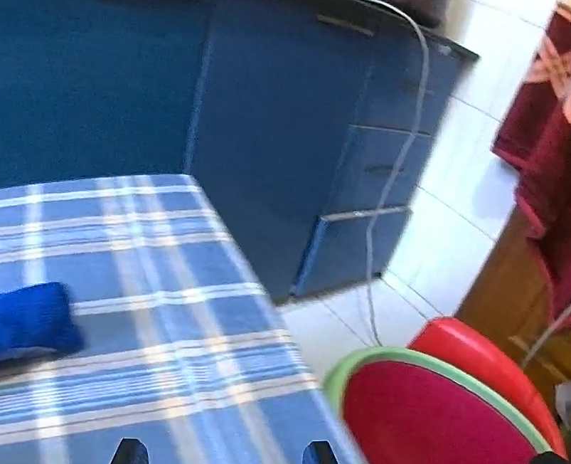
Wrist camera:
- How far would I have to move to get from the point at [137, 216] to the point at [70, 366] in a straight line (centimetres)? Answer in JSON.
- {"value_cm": 17.0}
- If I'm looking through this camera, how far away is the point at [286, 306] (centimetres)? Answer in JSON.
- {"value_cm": 119.6}
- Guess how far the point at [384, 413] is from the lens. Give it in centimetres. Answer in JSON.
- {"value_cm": 41.8}
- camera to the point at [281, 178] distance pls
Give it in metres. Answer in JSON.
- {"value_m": 0.905}
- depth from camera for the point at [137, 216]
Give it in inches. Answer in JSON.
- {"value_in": 14.2}
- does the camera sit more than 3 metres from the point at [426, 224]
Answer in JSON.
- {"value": false}
